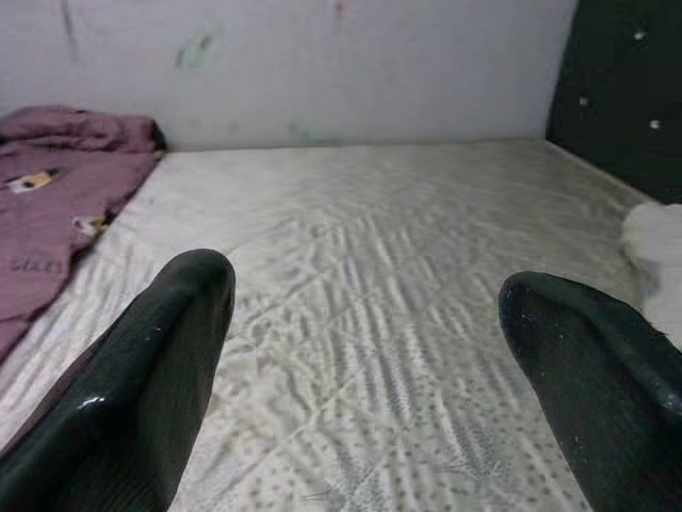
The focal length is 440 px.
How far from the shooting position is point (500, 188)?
1.072 m

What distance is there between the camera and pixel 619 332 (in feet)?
0.222

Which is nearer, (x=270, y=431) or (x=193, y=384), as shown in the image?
(x=193, y=384)

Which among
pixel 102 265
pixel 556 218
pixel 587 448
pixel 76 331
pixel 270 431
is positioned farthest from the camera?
pixel 556 218

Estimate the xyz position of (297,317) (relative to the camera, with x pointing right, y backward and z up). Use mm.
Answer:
(-69, -662, -94)

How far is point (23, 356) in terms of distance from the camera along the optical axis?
1.957ft

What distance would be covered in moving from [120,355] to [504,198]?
3.473ft

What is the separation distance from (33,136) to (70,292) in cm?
69.3

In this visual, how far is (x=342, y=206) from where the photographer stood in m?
0.976

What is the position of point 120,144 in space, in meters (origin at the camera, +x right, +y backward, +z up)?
(-0.597, -1.159, 0.298)

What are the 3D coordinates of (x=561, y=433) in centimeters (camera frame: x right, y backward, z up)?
(4.1, -8.0, -3.3)

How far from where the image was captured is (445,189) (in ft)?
3.486

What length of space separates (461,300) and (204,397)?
0.649 metres

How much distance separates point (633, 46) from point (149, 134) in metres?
1.249

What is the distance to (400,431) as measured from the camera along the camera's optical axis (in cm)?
49.4

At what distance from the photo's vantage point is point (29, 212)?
2.918ft

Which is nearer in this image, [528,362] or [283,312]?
[528,362]

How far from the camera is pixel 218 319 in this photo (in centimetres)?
9.4

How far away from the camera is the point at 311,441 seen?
1.586 feet

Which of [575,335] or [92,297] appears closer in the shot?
[575,335]

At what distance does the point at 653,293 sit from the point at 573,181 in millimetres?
581

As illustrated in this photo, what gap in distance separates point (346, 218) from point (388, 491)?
0.591 metres

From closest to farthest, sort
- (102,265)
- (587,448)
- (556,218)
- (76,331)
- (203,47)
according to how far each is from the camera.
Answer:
(587,448) → (76,331) → (102,265) → (556,218) → (203,47)
